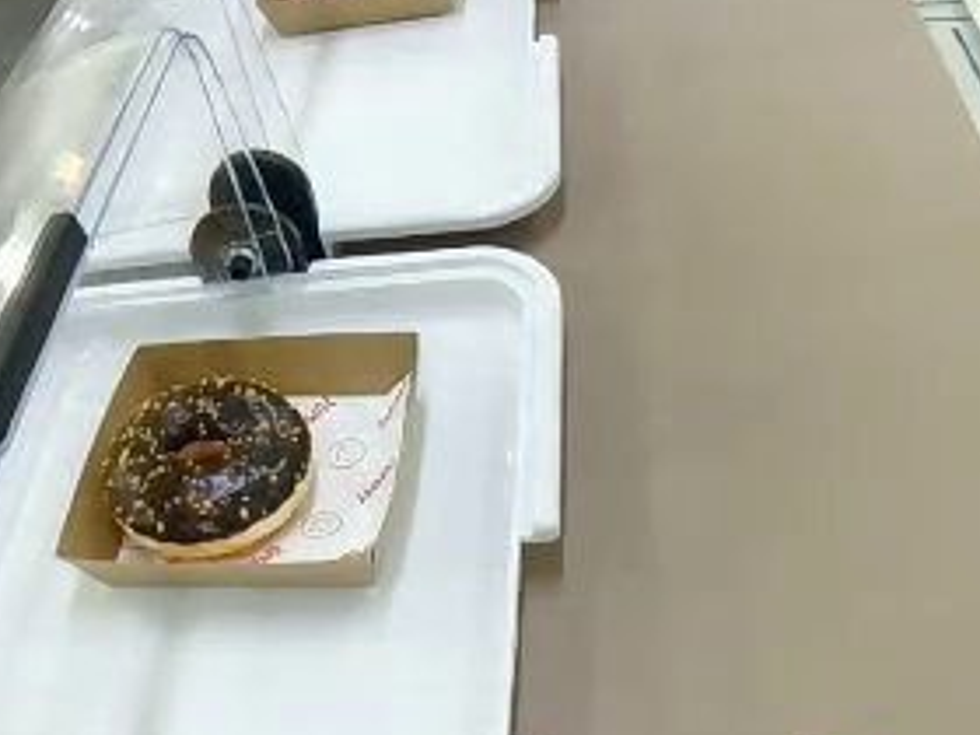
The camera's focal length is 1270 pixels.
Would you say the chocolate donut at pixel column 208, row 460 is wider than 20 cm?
Nope.

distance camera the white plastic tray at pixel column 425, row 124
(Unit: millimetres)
Approximately 735 mm.

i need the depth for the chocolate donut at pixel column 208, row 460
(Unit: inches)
Approximately 22 in.

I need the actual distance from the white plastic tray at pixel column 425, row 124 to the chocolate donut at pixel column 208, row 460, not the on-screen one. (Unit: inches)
Approximately 11 in.

